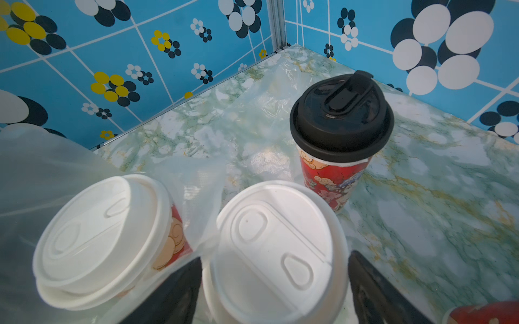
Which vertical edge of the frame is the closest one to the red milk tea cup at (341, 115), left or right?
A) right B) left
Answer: A) right
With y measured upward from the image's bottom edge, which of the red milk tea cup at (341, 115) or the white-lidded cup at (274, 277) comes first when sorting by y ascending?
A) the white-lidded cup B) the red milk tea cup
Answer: A) the white-lidded cup
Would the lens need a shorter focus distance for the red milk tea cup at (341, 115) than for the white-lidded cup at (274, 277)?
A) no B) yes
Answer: A) no
